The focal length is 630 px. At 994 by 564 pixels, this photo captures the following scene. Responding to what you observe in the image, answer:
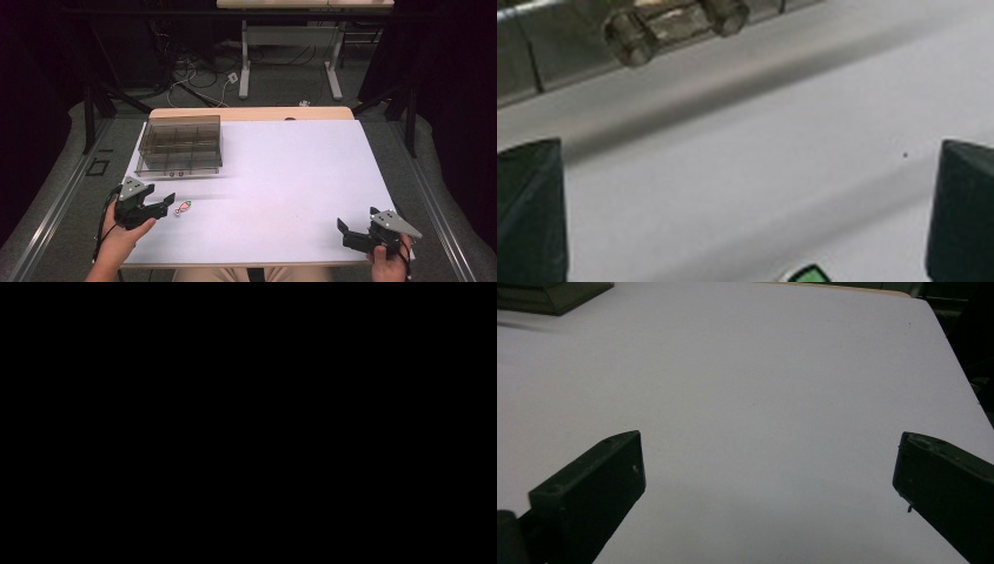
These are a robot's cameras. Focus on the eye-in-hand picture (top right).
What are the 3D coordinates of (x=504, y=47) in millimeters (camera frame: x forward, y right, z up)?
(144, -56, 21)

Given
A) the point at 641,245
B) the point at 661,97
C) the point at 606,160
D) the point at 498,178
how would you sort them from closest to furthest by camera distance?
1. the point at 498,178
2. the point at 641,245
3. the point at 606,160
4. the point at 661,97

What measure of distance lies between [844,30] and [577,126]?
0.12 m

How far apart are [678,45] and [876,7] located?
15.8 cm

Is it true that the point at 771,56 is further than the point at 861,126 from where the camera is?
Yes

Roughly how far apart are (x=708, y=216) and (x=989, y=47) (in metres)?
0.15

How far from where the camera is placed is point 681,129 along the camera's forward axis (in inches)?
9.56

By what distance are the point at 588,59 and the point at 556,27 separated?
0.049 ft

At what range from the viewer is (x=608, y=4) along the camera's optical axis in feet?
0.49

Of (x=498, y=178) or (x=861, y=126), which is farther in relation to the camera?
(x=861, y=126)

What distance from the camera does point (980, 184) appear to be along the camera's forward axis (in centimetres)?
9.5

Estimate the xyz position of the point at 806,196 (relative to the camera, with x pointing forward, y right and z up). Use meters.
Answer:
(0.227, 0.021, -0.020)

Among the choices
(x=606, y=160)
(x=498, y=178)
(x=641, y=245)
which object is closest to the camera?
(x=498, y=178)

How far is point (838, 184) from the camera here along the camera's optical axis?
0.23 metres

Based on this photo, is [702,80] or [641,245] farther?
[702,80]

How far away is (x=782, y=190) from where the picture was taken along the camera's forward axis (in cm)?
22.8

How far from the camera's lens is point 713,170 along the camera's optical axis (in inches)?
9.11

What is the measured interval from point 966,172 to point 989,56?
0.20 m

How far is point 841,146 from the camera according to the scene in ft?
0.79

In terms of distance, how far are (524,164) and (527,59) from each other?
0.207ft

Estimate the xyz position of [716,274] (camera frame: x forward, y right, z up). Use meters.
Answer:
(0.205, -0.010, -0.044)

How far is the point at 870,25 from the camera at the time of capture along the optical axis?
0.28 metres

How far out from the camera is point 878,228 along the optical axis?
0.22 meters
